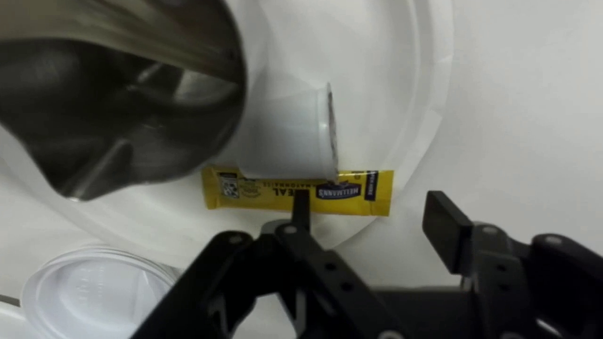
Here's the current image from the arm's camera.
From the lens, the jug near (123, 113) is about 13 cm away.
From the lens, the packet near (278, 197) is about 20 cm away.
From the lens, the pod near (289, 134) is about 15 cm away.
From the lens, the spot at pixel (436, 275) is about 26 cm away.
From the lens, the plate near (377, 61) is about 18 cm away.
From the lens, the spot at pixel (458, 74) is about 19 cm away.
